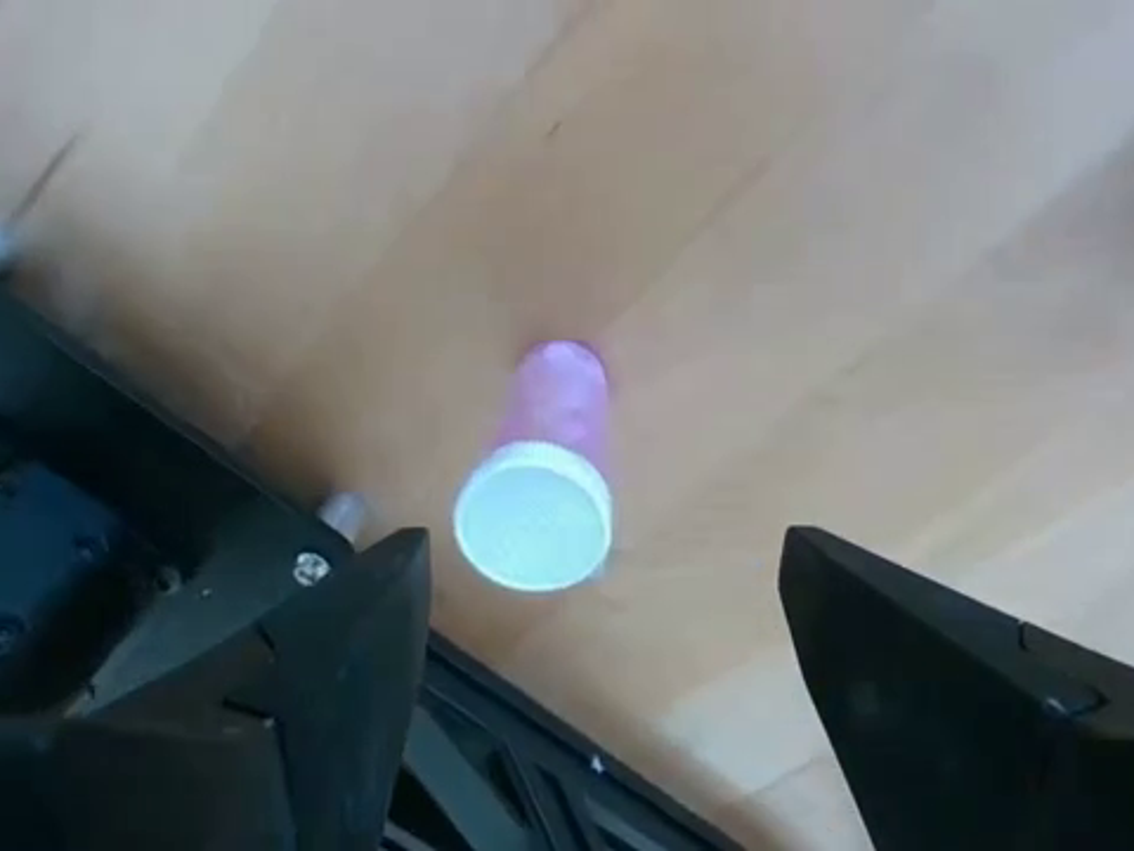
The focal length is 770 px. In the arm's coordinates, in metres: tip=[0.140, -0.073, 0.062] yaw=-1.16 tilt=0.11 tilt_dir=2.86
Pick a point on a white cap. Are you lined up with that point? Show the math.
White cap: at (532, 518)
Where the gripper would land: (601, 492)
Gap right in the image ≈ -0.011 m
Gap up in the image ≈ -0.006 m
Image right, in the arm's axes = (cos(yaw), sin(yaw)) = (cos(-1.16), sin(-1.16)) = (0.399, -0.917)
Image up, in the arm's axes = (-sin(yaw), cos(yaw)) = (0.917, 0.399)
Move = gap right × image right + gap up × image up = -0.011 × (0.399, -0.917) + (-0.006) × (0.917, 0.399) = (-0.010, 0.008) m
Target = tip + move = (0.140, -0.073) + (-0.010, 0.008) = (0.130, -0.065) m
Distance to move = √((-0.010)² + 0.008²) = 0.013 m
Lined up (within 0.02 m)? 0.013 < 0.02, so yes
